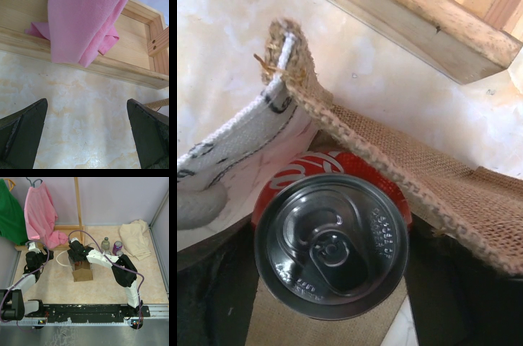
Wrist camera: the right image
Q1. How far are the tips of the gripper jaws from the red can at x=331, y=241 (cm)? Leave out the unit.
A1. 5.1

